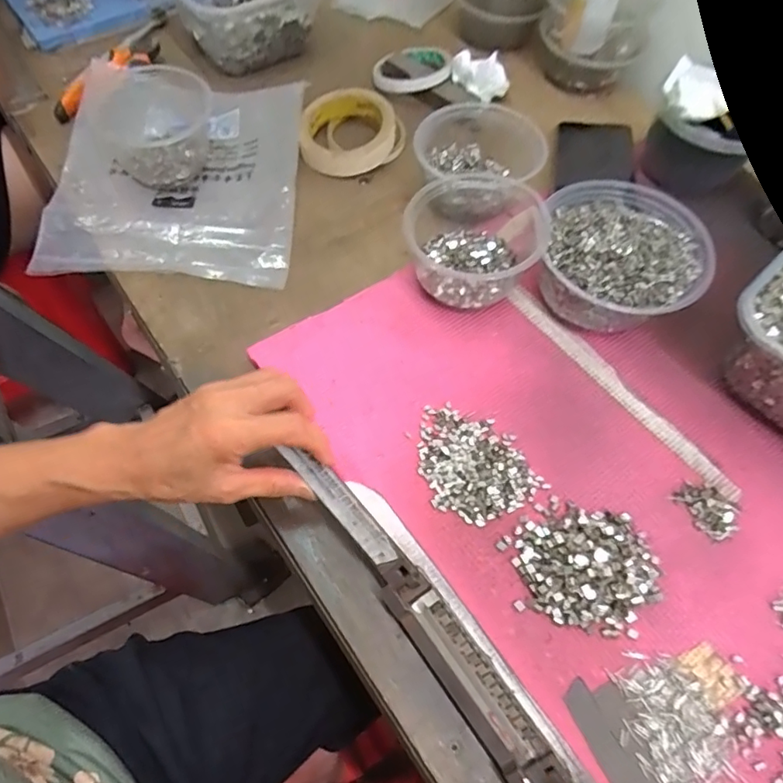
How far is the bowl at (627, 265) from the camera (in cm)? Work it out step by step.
Endpoints: (541, 259), (715, 258)
Real span ≈ 14.6 cm
Span in pixels = √((715 - 541)² + (259 - 258)²) = 174 px
Focal length ≈ 530 px
Distance = focal length × real span / span in pixels = 530 × 14.6 / 174 = 44.5 cm
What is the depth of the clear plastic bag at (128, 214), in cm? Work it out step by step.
Endpoints: (42, 212), (295, 212)
Real span ≈ 25.2 cm
Span in pixels = 295 - 42 = 253 px
Distance = focal length × real span / span in pixels = 530 × 25.2 / 253 = 52.8 cm
